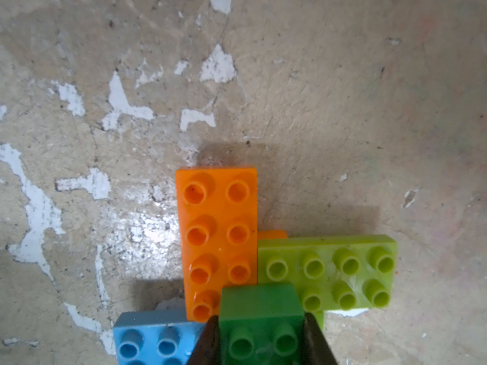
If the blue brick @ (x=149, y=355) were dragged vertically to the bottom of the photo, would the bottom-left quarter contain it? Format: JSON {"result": "yes"}
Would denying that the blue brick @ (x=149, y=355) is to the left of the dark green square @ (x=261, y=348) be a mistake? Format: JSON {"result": "yes"}
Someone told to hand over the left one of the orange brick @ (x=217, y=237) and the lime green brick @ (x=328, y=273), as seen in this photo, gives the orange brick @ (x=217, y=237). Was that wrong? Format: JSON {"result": "no"}
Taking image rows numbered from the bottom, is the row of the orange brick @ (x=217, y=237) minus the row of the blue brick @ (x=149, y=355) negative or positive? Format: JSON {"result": "positive"}
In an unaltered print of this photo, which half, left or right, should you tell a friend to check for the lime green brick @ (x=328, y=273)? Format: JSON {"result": "right"}
